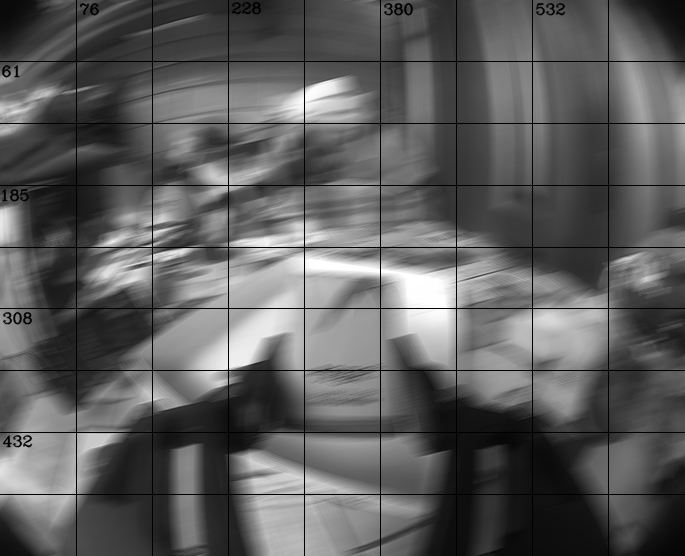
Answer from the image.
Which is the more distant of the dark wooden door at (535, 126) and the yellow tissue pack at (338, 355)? dark wooden door
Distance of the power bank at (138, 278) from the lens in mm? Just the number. 328
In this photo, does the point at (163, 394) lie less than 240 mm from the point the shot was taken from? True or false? True.
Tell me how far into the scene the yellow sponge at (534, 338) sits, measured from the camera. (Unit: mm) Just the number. 198
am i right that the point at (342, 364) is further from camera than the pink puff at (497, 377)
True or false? False.
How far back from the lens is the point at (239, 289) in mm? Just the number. 308
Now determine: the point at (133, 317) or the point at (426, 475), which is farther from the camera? point at (133, 317)
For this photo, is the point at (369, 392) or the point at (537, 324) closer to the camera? point at (369, 392)
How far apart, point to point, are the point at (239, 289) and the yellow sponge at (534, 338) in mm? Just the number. 328
